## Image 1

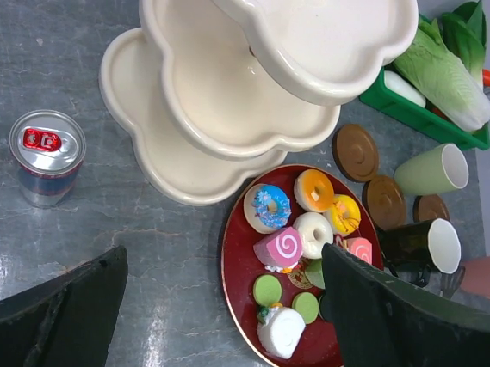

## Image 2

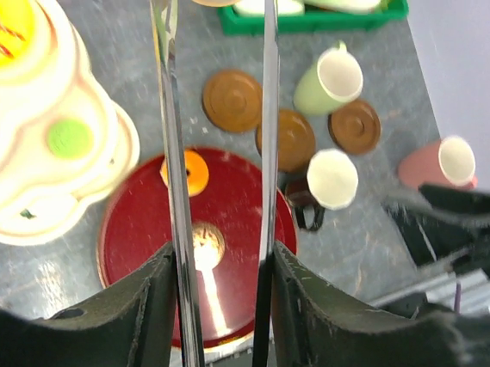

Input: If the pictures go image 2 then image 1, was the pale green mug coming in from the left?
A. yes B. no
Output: A. yes
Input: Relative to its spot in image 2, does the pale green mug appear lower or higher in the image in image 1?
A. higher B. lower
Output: B. lower
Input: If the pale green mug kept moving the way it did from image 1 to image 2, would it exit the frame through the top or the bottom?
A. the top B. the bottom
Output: A. the top
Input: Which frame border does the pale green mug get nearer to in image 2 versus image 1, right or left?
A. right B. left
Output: B. left
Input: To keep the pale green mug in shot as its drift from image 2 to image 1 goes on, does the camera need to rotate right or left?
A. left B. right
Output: B. right
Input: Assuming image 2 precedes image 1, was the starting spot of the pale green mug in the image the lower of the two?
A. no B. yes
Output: A. no
